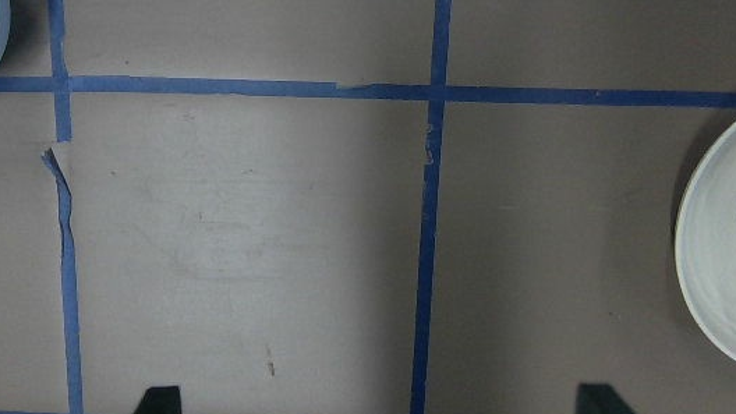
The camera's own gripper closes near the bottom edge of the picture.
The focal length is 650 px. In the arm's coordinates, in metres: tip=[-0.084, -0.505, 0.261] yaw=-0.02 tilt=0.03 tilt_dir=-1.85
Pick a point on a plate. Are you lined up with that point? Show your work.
Plate: pixel (711, 254)
Going straight down, the gripper lands at: (348, 196)
Offset right in the picture ≈ 0.240 m
Offset up in the picture ≈ -0.042 m
Picture right, in the arm's axes = (cos(yaw), sin(yaw)) = (cos(-0.02), sin(-0.02)) = (1.000, -0.020)
Picture up, in the arm's axes = (-sin(yaw), cos(yaw)) = (0.020, 1.000)
Move = offset right × picture right + offset up × picture up = 0.240 × (1.000, -0.020) + (-0.042) × (0.020, 1.000) = (0.239, -0.047) m
New position = tip + move = (-0.084, -0.505) + (0.239, -0.047) = (0.155, -0.552) m
Length of the move = √(0.239² + (-0.047)²) = 0.244 m
Lined up (within 0.02 m)? 0.244 ≥ 0.02, so no
